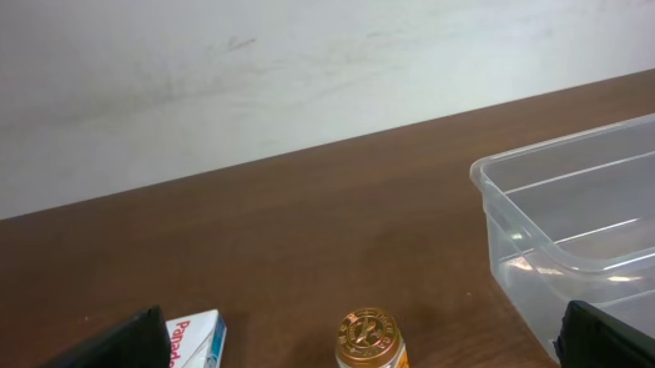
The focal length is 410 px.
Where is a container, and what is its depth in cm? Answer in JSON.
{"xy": [371, 344], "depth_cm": 23.6}
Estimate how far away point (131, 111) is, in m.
0.560
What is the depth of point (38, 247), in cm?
50.4
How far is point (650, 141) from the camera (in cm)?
31.8
